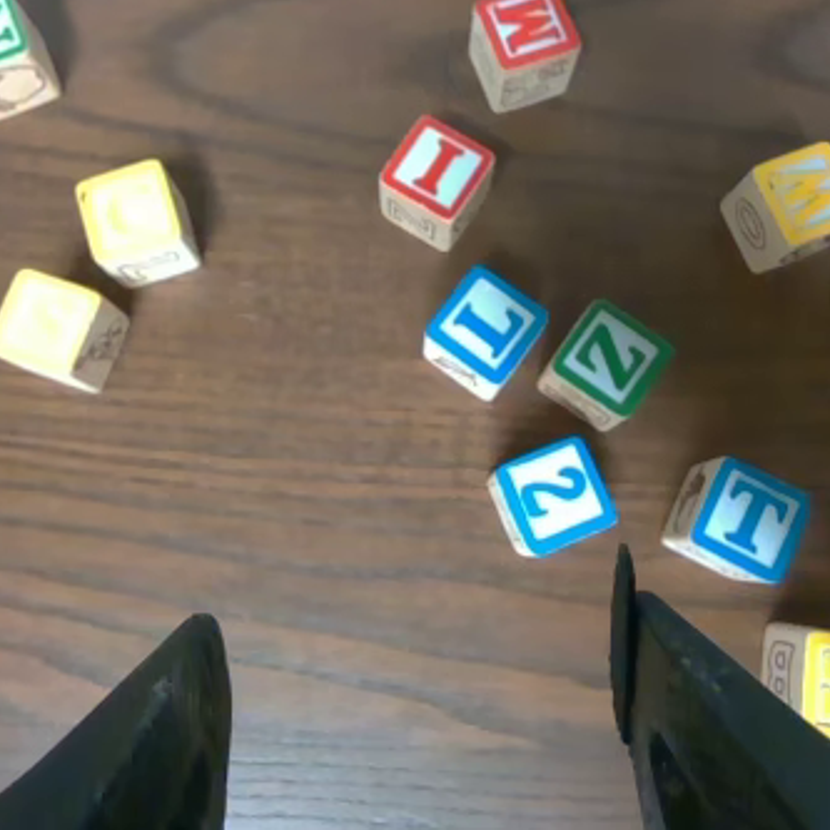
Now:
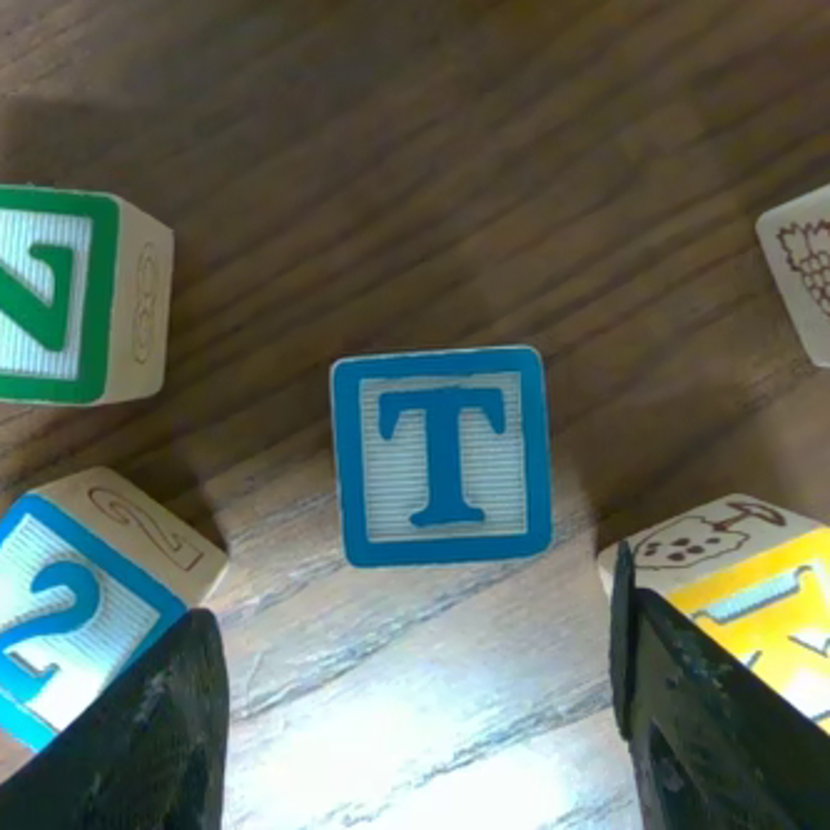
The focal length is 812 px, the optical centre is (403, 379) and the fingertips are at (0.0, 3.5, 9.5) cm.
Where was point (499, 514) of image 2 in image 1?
[762, 556]
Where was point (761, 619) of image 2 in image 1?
out of view
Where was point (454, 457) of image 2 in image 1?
[756, 519]
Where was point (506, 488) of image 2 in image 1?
[771, 546]
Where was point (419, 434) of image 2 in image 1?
[746, 503]
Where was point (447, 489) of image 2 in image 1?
[747, 529]
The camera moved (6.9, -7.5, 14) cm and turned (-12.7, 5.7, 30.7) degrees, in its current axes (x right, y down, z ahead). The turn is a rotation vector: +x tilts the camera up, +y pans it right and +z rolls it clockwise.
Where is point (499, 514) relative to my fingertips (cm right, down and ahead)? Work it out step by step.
Same point in image 1: (762, 556)
Lens distortion: small
Corrected for the turn = (762, 556) rotated by (12.7, -5.7, -30.7) degrees = (665, 200)
Shift in y = 200 - 514 = -314 px
Pixels from centre = 200 - 379 = -179 px
Depth = (focal length * move down - pixels from centre * move ahead) / shift = (812 * (-7.5) - (-179) * 14) / (-314) = (-6090 - (-2506)) / (-314) = -3584 / (-314) = 11.4 cm
Right of the camera = (x - centre x) * depth / focal length = (499 - 403) * 11.4 / 812 = 1.3 cm
Down from the camera = (y - centre y) * depth / focal length = (514 - 379) * 11.4 / 812 = 1.9 cm
From the fingertips = (right, down, depth) - fingertips = (1.3, 1.9, 11.4) - (0.0, 3.5, 9.5) = (1.3, -1.6, 1.9) cm
Between the fingers? no
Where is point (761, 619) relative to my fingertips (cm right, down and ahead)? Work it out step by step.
Same point in image 1: out of view, so can't triangulate
Estimated depth ~ 11.5 cm
Right of the camera = (x - centre x) * depth / focal length = (761 - 403) * 11.5 / 812 = 5.1 cm
Down from the camera = (y - centre y) * depth / focal length = (619 - 379) * 11.5 / 812 = 3.4 cm
From the fingertips = (right, down, depth) - fingertips = (5.1, 3.4, 11.5) - (0.0, 3.5, 9.5) = (5.1, -0.1, 2.0) cm
Between the fingers? no
